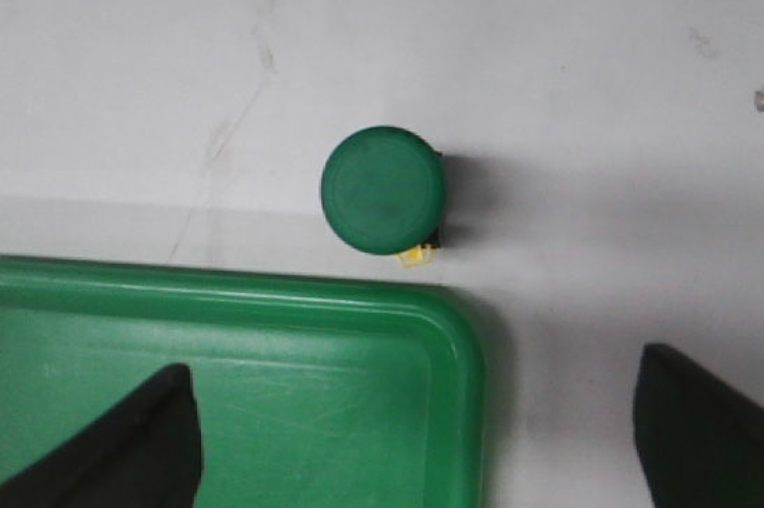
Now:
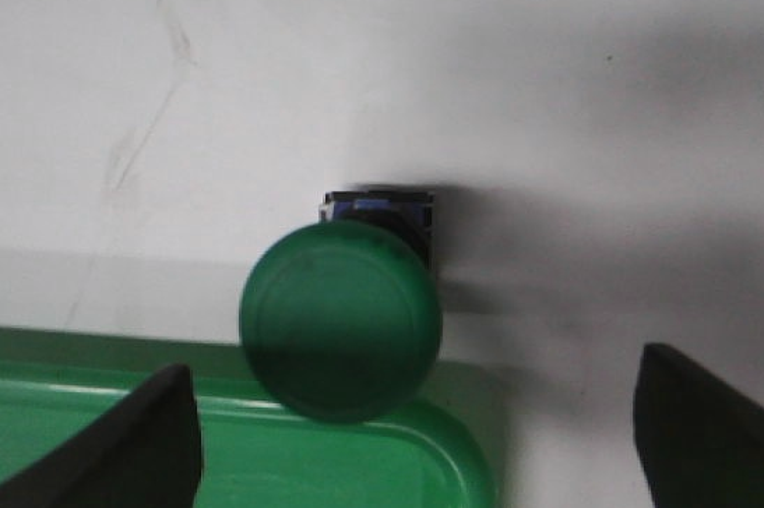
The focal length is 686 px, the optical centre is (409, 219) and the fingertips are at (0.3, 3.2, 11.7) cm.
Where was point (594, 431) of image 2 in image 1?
[561, 340]
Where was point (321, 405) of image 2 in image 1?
[370, 237]
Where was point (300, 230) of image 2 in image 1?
[361, 131]
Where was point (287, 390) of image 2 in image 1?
[349, 227]
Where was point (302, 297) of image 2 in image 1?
[361, 170]
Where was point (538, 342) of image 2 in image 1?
[519, 270]
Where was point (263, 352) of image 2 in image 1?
[335, 204]
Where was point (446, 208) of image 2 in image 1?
[452, 170]
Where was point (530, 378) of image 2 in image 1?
[512, 298]
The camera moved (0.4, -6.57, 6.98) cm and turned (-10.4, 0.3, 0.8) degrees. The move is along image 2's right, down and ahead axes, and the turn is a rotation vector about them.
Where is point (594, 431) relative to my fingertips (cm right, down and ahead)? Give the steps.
In image 1: (561, 340)
Lens distortion: small
Without the rotation = (561, 340) rotated by (10.4, -0.3, -0.8) degrees = (556, 212)
Disparity in y = 212 - 431 = -219 px
Pixels from centre = 212 - 219 = -7 px
Depth = (focal length * move down - pixels from centre * move ahead) / disparity = (686 * (-6.57) - (-7) * 6.98) / (-219) = (-4507.02 - (-48.86)) / (-219) = -4458.16 / (-219) = 20.4 cm
Right of the camera = (x - centre x) * depth / focal length = (594 - 409) * 20.4 / 686 = 5.5 cm
Down from the camera = (y - centre y) * depth / focal length = (431 - 219) * 20.4 / 686 = 6.3 cm
From the fingertips = (right, down, depth) - fingertips = (5.5, 6.3, 20.4) - (0.3, 3.2, 11.7) = (5.2, 3.1, 8.7) cm
Between the fingers? no
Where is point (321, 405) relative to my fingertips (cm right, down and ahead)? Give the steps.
In image 1: (370, 237)
Lens distortion: small
Without the rotation = (370, 237) rotated by (10.4, -0.3, -0.8) degrees = (365, 112)
Disparity in y = 112 - 405 = -293 px
Pixels from centre = 112 - 219 = -107 px
Depth = (focal length * move down - pixels from centre * move ahead) / disparity = (686 * (-6.57) - (-107) * 6.98) / (-293) = (-4507.02 - (-746.86)) / (-293) = -3760.16 / (-293) = 12.8 cm
Right of the camera = (x - centre x) * depth / focal length = (321 - 409) * 12.8 / 686 = -1.6 cm
Down from the camera = (y - centre y) * depth / focal length = (405 - 219) * 12.8 / 686 = 3.5 cm
From the fingertips = (right, down, depth) - fingertips = (-1.6, 3.5, 12.8) - (0.3, 3.2, 11.7) = (-1.9, 0.3, 1.1) cm
Between the fingers? maybe
